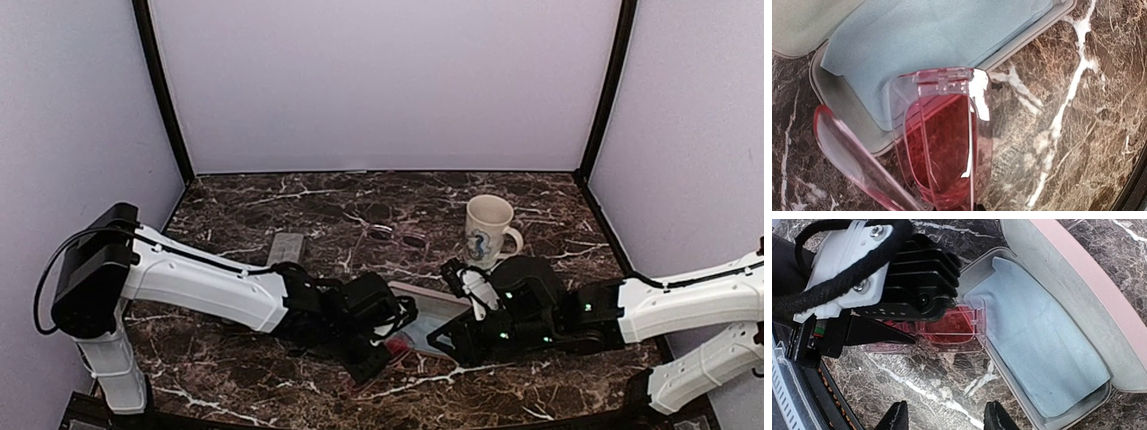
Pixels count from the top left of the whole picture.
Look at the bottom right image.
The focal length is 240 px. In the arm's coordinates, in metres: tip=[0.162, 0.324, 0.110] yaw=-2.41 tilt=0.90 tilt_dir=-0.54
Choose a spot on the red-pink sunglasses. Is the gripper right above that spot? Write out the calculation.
Red-pink sunglasses: at (955, 327)
Spot straight below the gripper: (988, 400)
Error right in the picture ≈ -0.028 m
Error up in the picture ≈ 0.066 m
Picture right, in the arm's axes = (cos(yaw), sin(yaw)) = (cos(-2.41), sin(-2.41)) = (-0.744, -0.668)
Picture up, in the arm's axes = (-sin(yaw), cos(yaw)) = (0.668, -0.744)
Move = error right × picture right + error up × picture up = -0.028 × (-0.744, -0.668) + 0.066 × (0.668, -0.744) = (0.065, -0.030) m
Goal = tip + move = (0.162, 0.324) + (0.065, -0.030) = (0.227, 0.294) m
Length of the move = √(0.065² + (-0.030)²) = 0.072 m
Lined up (within 0.02 m)? 0.072 ≥ 0.02, so no
